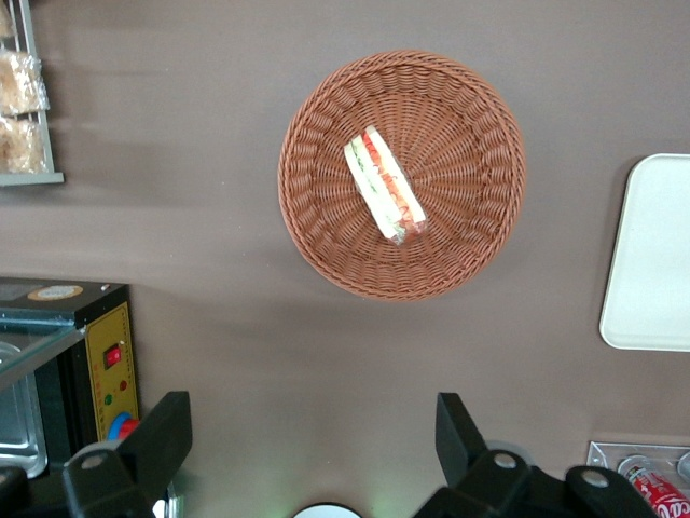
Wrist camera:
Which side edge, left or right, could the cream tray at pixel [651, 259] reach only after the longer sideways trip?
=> left
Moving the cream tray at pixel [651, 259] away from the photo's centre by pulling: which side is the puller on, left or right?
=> right
